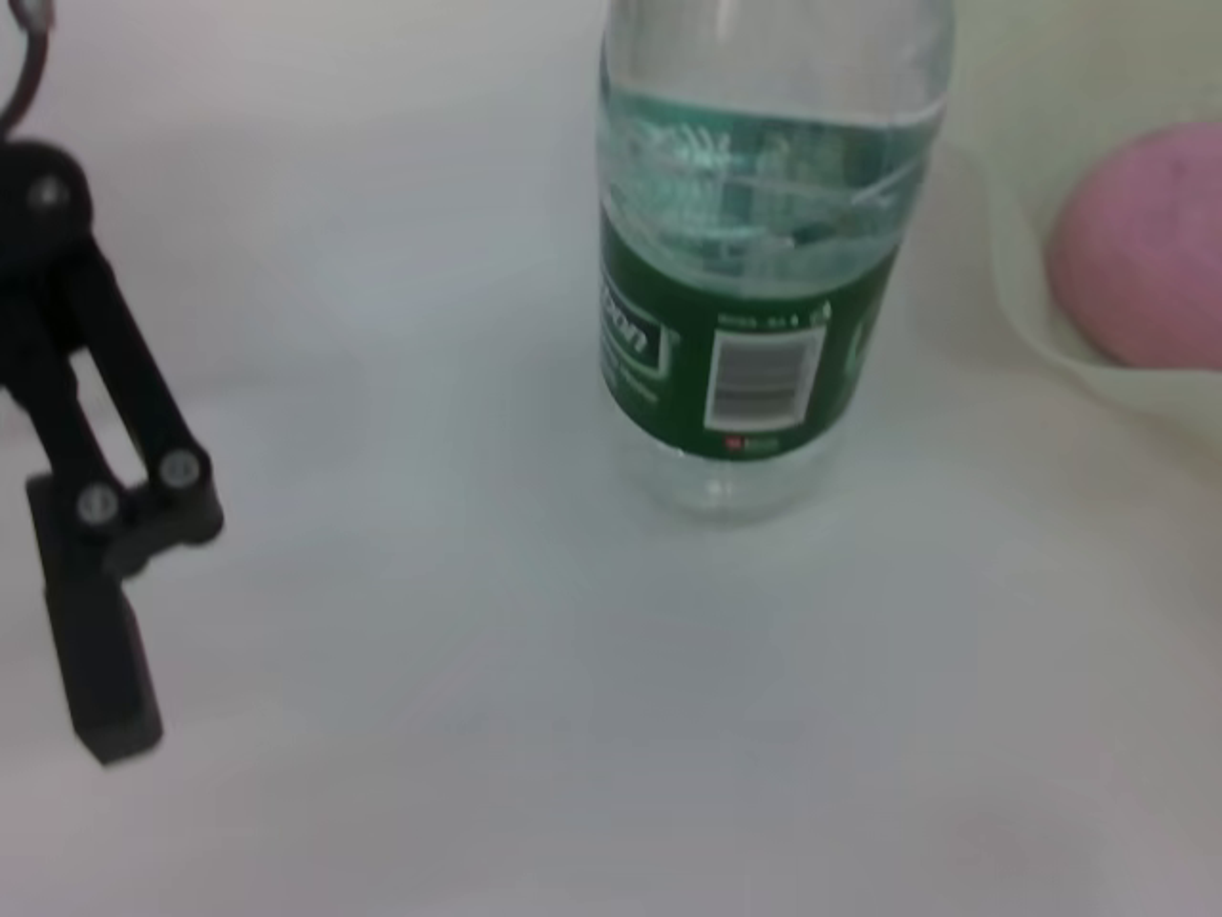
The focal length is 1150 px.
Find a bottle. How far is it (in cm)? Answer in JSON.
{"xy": [770, 125], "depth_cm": 18.0}
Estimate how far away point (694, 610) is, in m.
0.259
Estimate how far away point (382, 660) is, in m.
0.251
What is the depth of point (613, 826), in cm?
23.3
